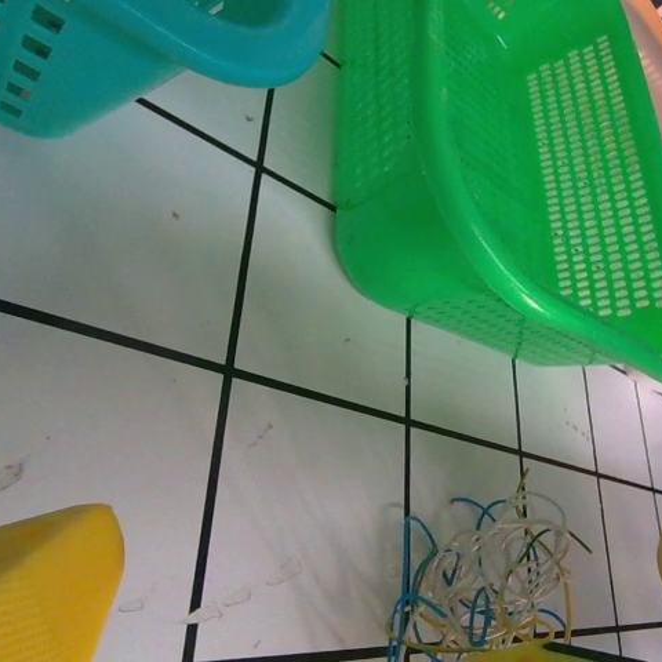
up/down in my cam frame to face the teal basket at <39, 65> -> up
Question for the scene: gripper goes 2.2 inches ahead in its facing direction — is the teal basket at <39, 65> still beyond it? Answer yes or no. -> Yes
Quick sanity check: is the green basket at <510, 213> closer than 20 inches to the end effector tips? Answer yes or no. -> Yes
